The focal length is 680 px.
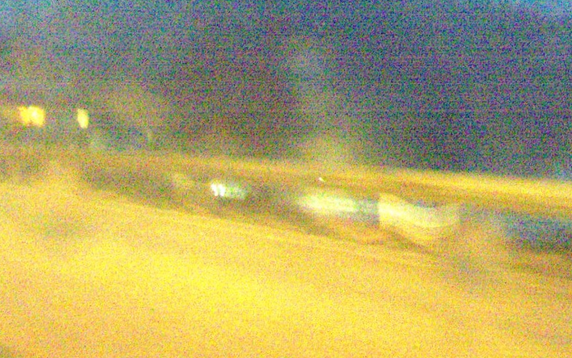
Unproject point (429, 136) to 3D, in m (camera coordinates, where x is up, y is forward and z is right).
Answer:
(3.06, 50.49, 10.84)

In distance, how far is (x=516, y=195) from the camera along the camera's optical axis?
6.49m

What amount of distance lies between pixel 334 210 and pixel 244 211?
389 cm

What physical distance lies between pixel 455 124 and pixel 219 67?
75.8 feet

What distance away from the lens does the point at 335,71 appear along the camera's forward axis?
206cm

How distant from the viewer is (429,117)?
5065 centimetres

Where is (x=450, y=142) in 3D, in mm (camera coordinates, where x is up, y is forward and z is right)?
(2575, 50141, 12337)

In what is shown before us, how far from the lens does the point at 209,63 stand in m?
36.6

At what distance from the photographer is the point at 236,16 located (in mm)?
34095

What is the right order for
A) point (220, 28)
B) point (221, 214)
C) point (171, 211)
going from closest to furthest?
point (221, 214)
point (171, 211)
point (220, 28)

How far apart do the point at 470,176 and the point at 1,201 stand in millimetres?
7725

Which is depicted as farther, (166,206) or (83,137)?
(83,137)

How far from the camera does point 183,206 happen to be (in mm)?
31973

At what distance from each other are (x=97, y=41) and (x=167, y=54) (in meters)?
33.3

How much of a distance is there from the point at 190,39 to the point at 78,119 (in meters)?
46.6

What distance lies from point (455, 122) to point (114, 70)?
49338mm

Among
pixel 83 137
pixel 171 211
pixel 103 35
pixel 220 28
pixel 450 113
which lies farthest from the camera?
pixel 83 137

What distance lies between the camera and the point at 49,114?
74544 mm

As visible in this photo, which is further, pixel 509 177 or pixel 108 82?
pixel 509 177

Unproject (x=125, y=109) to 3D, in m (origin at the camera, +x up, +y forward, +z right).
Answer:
(6.19, 62.98, -14.32)

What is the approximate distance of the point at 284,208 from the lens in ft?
102

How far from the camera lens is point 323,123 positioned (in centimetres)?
3064
